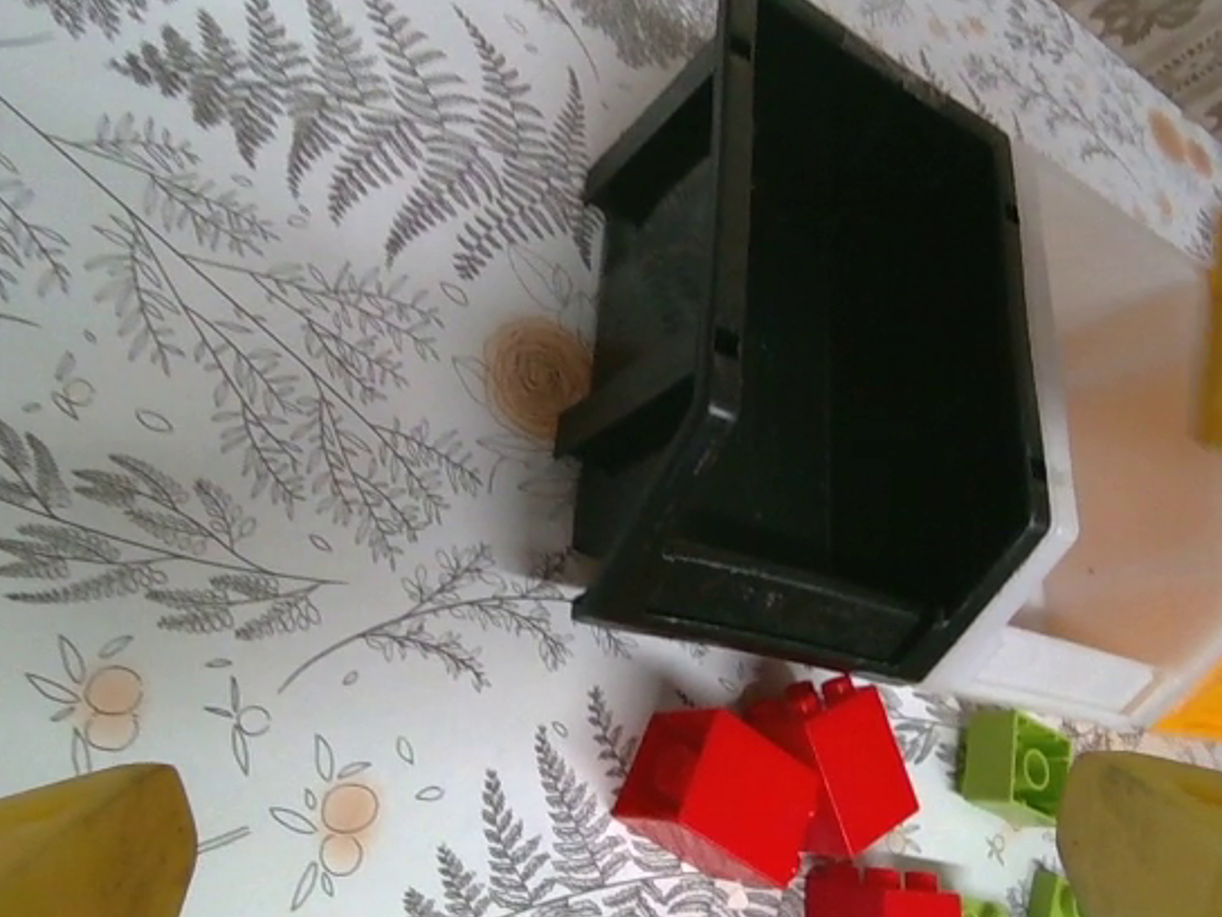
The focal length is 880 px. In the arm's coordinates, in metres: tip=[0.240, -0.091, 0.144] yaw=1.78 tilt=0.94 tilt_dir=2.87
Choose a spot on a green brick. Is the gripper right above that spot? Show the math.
Green brick: pixel (1016, 758)
Going straight down, the gripper lands at: (314, 800)
Gap right in the picture ~ 0.231 m
Gap up in the picture ~ 0.010 m
Picture right, in the arm's axes = (cos(yaw), sin(yaw)) = (cos(1.78), sin(1.78)) = (-0.208, 0.978)
Picture up, in the arm's axes = (-sin(yaw), cos(yaw)) = (-0.978, -0.208)
Move = gap right * picture right + gap up * picture up = 0.231 * (-0.208, 0.978) + 0.010 * (-0.978, -0.208) = (-0.058, 0.224) m
Goal = tip + move = (0.240, -0.091) + (-0.058, 0.224) = (0.182, 0.133) m
Length of the move = sqrt((-0.058)**2 + 0.224**2) = 0.231 m
Lined up (within 0.02 m)? 0.231 >= 0.02, so no
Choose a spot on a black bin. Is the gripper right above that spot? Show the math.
Black bin: pixel (803, 437)
Going straight down, the gripper lands at: (314, 800)
Gap right in the picture ~ 0.156 m
Gap up in the picture ~ 0.119 m
Picture right, in the arm's axes = (cos(yaw), sin(yaw)) = (cos(1.78), sin(1.78)) = (-0.208, 0.978)
Picture up, in the arm's axes = (-sin(yaw), cos(yaw)) = (-0.978, -0.208)
Move = gap right * picture right + gap up * picture up = 0.156 * (-0.208, 0.978) + 0.119 * (-0.978, -0.208) = (-0.149, 0.128) m
Goal = tip + move = (0.240, -0.091) + (-0.149, 0.128) = (0.091, 0.037) m
Length of the move = sqrt((-0.149)**2 + 0.128**2) = 0.196 m
Lined up (within 0.02 m)? 0.196 >= 0.02, so no
